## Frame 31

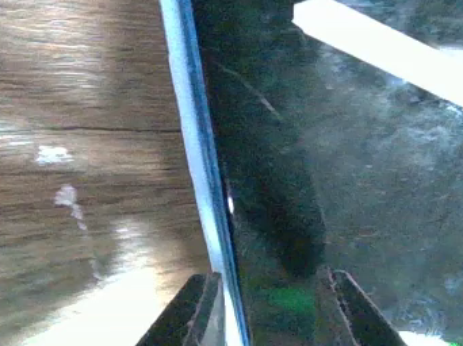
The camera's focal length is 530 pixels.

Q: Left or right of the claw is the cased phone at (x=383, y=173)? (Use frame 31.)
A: That's right.
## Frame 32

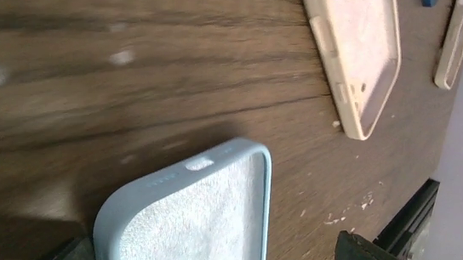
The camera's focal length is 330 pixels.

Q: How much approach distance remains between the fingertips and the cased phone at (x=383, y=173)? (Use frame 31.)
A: Around 1.2 cm forward.
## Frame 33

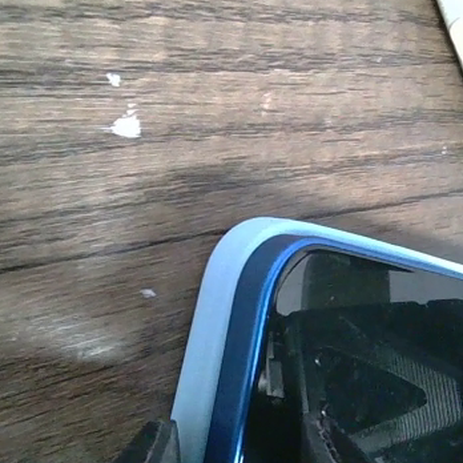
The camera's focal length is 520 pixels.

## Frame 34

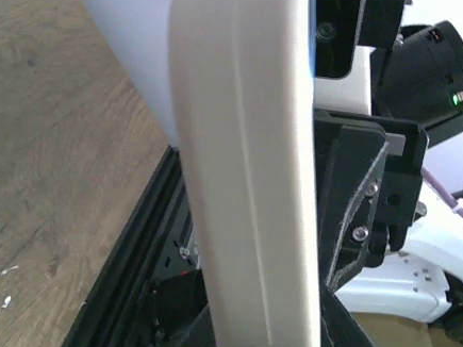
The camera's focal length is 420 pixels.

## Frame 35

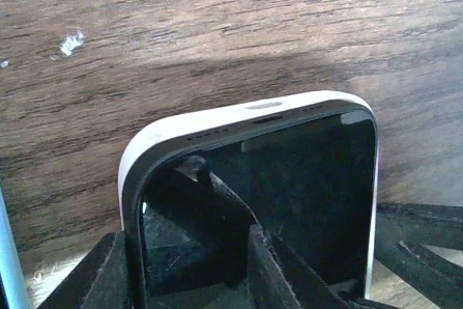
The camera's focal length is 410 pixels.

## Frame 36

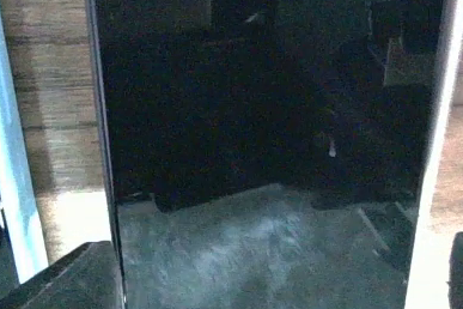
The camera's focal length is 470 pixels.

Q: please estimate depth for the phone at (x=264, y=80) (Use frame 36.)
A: Around 9.5 cm.
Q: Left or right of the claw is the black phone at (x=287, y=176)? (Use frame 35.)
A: Right, as far as I can tell.
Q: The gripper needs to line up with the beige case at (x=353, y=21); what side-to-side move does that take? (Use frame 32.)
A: Roughly 8.0 cm to the right.
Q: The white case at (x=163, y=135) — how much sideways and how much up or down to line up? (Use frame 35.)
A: Jog 0.6 cm to the left and 2.6 cm up.
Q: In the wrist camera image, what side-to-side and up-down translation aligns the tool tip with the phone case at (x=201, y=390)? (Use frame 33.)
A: Jog 0.7 cm to the left and 0.9 cm up.
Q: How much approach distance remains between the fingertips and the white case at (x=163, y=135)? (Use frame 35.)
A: 1.0 cm from the fingertips.
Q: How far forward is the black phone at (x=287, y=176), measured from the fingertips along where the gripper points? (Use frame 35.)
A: Around 1.1 cm to go.
